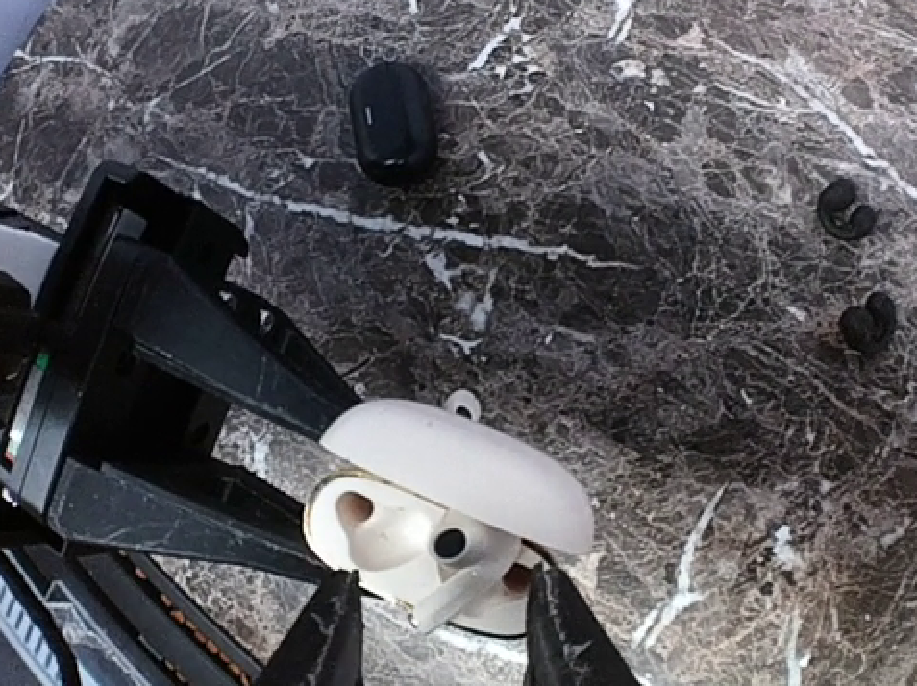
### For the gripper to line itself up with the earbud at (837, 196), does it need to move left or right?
right

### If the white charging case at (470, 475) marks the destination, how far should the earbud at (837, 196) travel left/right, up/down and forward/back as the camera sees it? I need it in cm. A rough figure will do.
left: 16 centimetres, down: 6 centimetres and back: 13 centimetres

